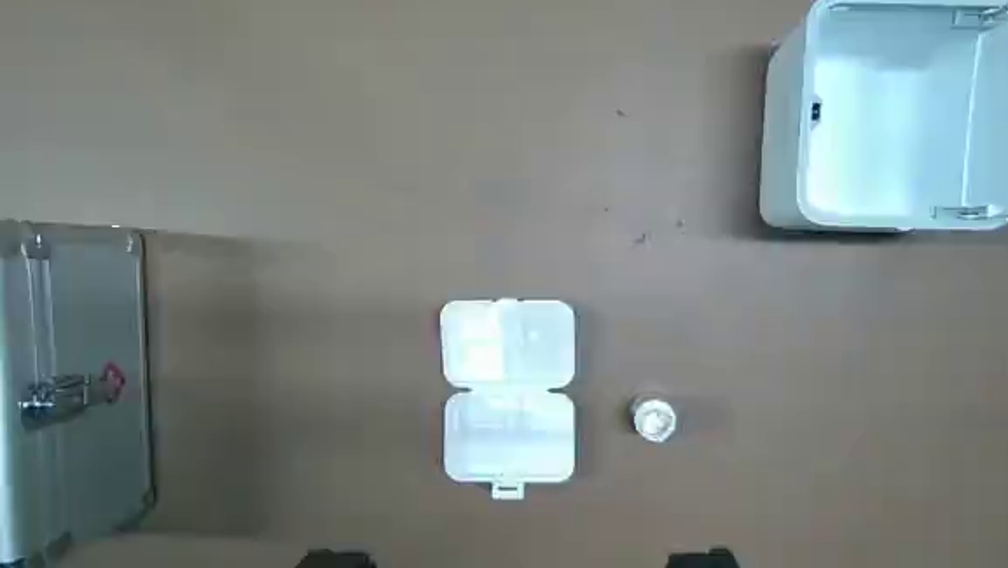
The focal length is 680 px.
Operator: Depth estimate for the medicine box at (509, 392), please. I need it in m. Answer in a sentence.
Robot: The z-distance from the camera to the medicine box at (509, 392) is 0.573 m.
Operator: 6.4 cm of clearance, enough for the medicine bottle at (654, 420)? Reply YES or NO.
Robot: YES
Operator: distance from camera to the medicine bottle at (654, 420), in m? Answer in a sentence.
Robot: In this image, the depth of the medicine bottle at (654, 420) is roughly 0.539 m.
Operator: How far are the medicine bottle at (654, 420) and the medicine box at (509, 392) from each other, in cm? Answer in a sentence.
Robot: The vector from the medicine bottle at (654, 420) to the medicine box at (509, 392) has a length of 12.4 cm.
